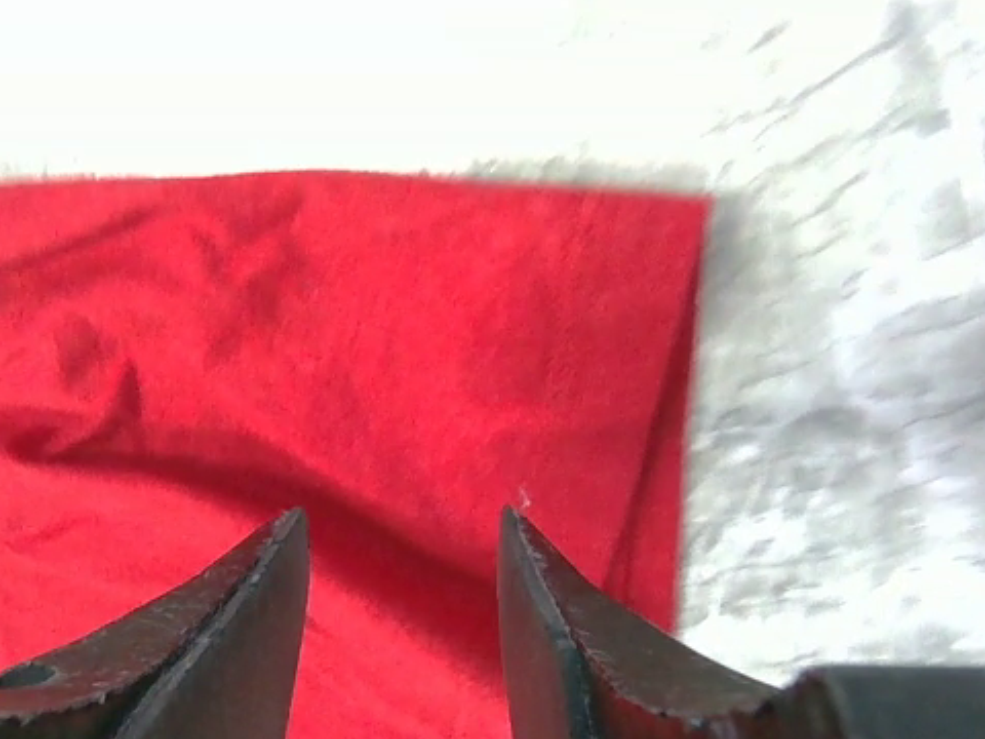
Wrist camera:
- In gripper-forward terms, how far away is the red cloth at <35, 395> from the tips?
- 0.066 m.
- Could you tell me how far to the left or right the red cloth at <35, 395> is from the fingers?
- 0.103 m left.
